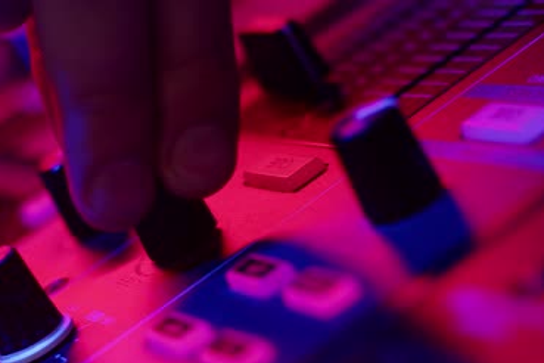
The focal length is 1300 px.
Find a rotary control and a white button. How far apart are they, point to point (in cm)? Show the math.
Rotary control: at (385, 163), depth ≈ 17.1 cm
White button: at (510, 123), depth ≈ 17.5 cm
Offset across the image ≈ 1.9 cm
Depth offset = 17.5 - 17.1 = 0.4 cm
Straight-line distance = √(offset across the image² + depth offset²) = √(1.9² + 0.4²) = 1.9 cm
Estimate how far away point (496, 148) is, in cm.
17.6
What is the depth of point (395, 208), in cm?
17.3
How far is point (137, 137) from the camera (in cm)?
17.7
